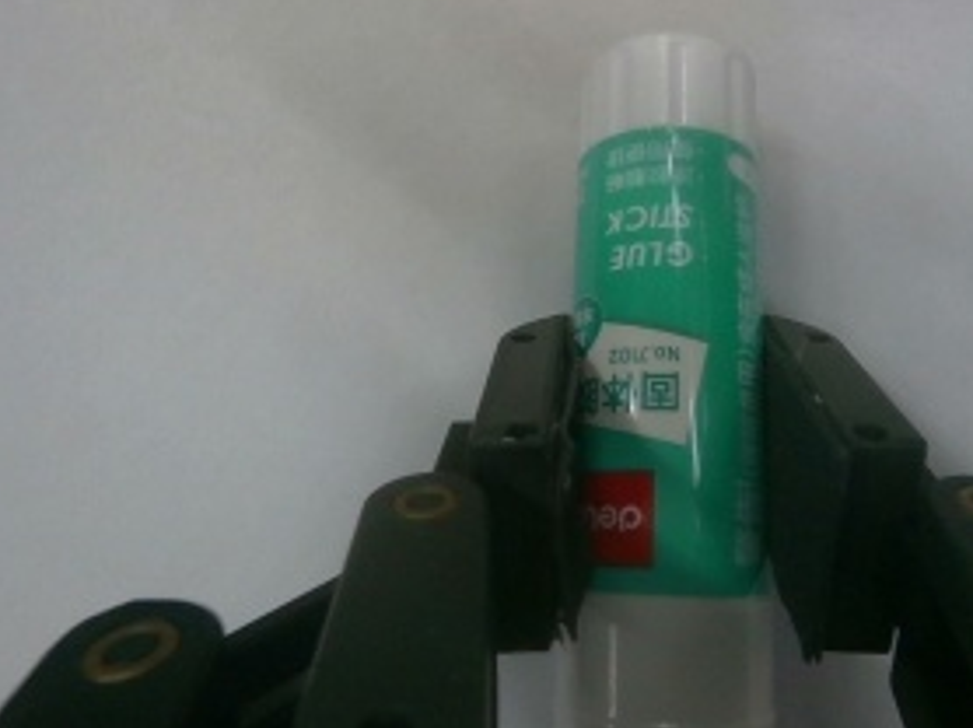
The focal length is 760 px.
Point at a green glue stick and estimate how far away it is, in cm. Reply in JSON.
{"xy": [666, 677], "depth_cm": 8.0}
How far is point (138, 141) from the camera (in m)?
0.13
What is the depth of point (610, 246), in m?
0.09
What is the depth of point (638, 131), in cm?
9.5
